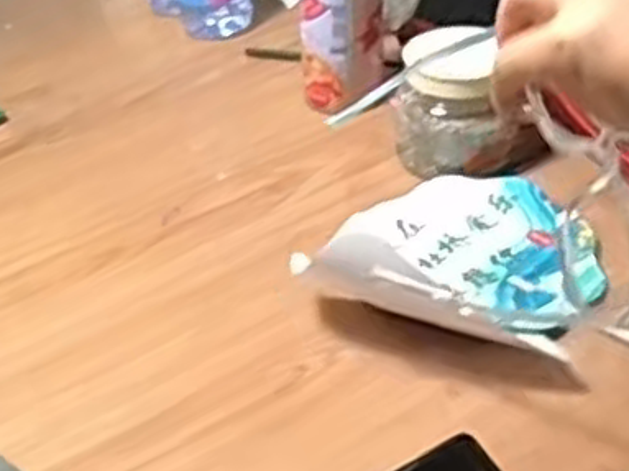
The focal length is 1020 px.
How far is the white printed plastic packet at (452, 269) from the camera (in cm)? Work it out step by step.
Opposite edges: (297, 255), (569, 331)
True span ≈ 17.8 cm
Span in pixels = √((569 - 297)² + (331 - 255)²) = 282 px
Distance from the camera = focal length × true span / span in pixels = 1020 × 17.8 / 282 = 64.4 cm
